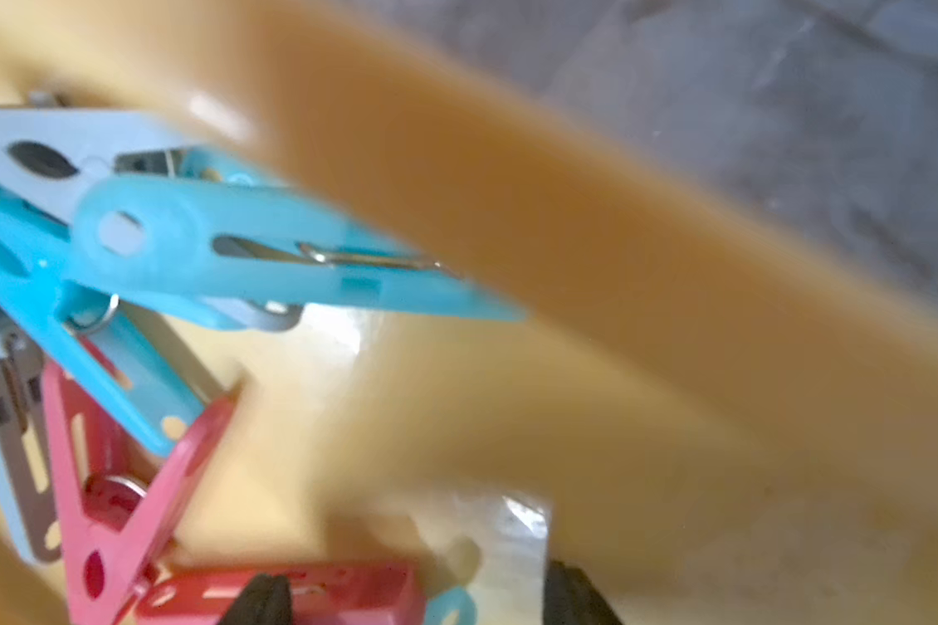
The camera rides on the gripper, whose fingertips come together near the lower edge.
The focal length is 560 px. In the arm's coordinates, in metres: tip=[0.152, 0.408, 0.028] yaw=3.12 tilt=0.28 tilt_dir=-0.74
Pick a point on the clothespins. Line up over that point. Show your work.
Clothespins: pixel (153, 252)
Going straight down, the gripper lands at: (433, 567)
Offset right in the picture ≈ -0.031 m
Offset up in the picture ≈ 0.058 m
Picture right, in the arm's axes = (cos(yaw), sin(yaw)) = (cos(3.12), sin(3.12)) = (-1.000, 0.022)
Picture up, in the arm's axes = (-sin(yaw), cos(yaw)) = (-0.022, -1.000)
Move = offset right × picture right + offset up × picture up = -0.031 × (-1.000, 0.022) + 0.058 × (-0.022, -1.000) = (0.030, -0.059) m
Goal = tip + move = (0.152, 0.408) + (0.030, -0.059) = (0.182, 0.349) m
Length of the move = √(0.030² + (-0.059)²) = 0.066 m
Lined up already (within 0.02 m)? 0.066 ≥ 0.02, so no
